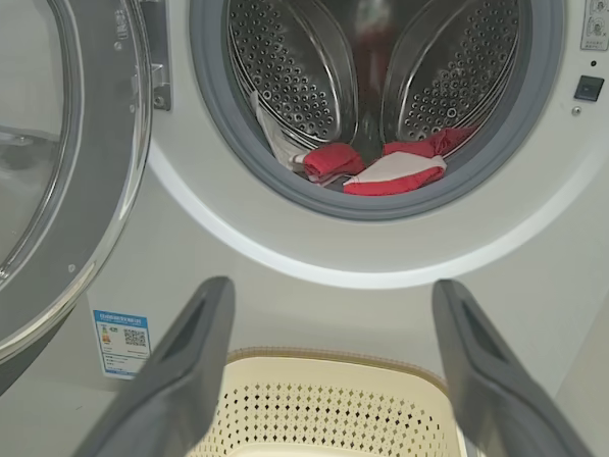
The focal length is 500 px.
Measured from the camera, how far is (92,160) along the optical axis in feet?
1.175

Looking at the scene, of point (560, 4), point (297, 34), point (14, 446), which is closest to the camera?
point (560, 4)

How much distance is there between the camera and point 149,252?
546 millimetres

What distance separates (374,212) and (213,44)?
0.219 m

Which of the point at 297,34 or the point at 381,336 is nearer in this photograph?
the point at 381,336

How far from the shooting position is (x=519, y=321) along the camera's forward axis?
53.8cm

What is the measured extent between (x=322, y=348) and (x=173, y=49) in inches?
13.98

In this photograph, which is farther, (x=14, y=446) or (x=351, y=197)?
(x=14, y=446)

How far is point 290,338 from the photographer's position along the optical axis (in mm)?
584

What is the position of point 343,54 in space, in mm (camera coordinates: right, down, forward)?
(60, -260, 758)

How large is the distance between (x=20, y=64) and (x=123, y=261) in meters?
0.278

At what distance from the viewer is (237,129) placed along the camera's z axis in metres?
0.493

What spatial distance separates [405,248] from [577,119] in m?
0.205

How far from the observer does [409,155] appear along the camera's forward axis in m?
0.531

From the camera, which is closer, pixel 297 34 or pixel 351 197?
pixel 351 197

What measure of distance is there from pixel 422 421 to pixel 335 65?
51.7 centimetres

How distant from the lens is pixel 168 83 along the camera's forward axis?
473 millimetres

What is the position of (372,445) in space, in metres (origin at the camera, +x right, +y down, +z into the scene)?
(0.084, 0.266, 0.597)

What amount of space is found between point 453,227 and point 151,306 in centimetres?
34.9

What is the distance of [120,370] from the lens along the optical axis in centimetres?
64.6

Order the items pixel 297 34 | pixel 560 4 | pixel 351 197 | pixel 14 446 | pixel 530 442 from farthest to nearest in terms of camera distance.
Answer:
pixel 297 34
pixel 14 446
pixel 351 197
pixel 560 4
pixel 530 442

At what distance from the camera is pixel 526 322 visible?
1.765 ft

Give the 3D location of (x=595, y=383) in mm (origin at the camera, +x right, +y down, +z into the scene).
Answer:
(472, 252, 765)
